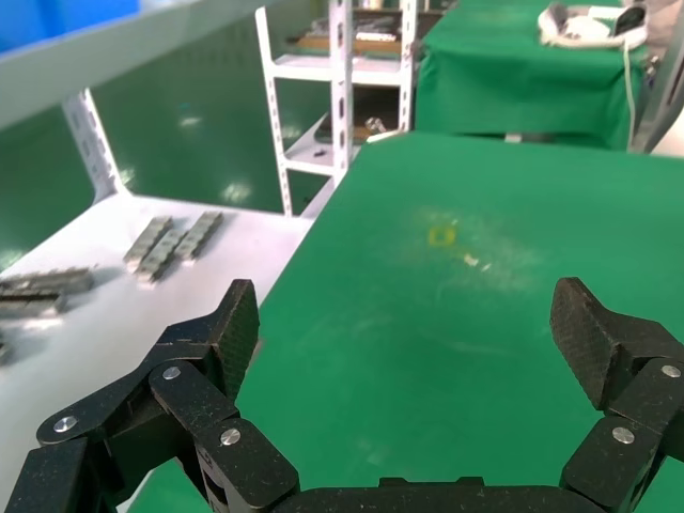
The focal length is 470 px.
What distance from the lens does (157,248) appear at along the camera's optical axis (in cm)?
67.5

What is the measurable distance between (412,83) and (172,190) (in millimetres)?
1308

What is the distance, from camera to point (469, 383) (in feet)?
1.240

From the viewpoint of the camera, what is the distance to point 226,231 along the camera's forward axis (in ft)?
2.390

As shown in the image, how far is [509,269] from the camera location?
0.488 m

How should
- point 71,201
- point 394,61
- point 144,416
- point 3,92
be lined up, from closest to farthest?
point 144,416
point 3,92
point 394,61
point 71,201

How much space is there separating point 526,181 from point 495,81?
0.637m

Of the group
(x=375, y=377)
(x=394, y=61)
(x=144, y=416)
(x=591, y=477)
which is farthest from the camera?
(x=394, y=61)

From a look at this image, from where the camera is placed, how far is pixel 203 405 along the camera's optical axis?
0.318 ft

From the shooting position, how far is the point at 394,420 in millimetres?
355

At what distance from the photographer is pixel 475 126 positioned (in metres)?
1.240

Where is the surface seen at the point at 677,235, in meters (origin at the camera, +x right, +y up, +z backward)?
(0.397, 0.025, -0.523)

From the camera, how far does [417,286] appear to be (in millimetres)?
472

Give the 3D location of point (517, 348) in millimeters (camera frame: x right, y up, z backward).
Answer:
(157, -82, -404)

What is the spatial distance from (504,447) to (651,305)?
0.233 m

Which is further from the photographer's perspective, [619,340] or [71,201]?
[71,201]

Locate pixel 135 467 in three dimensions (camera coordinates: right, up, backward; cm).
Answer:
(-4.5, -4.6, -10.3)

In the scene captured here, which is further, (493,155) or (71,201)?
(71,201)

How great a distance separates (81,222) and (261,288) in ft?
1.118

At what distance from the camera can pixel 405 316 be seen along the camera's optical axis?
1.445ft

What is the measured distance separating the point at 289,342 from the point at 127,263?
0.343 metres

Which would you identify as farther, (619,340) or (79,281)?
(79,281)

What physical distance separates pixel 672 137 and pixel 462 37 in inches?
38.20
